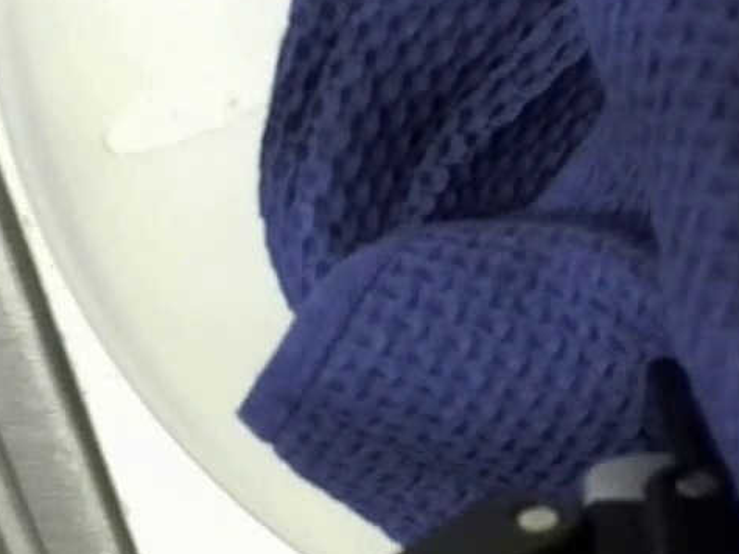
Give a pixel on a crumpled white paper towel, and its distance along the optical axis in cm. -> Not found
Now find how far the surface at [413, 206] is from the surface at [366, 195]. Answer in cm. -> 0.8 centimetres
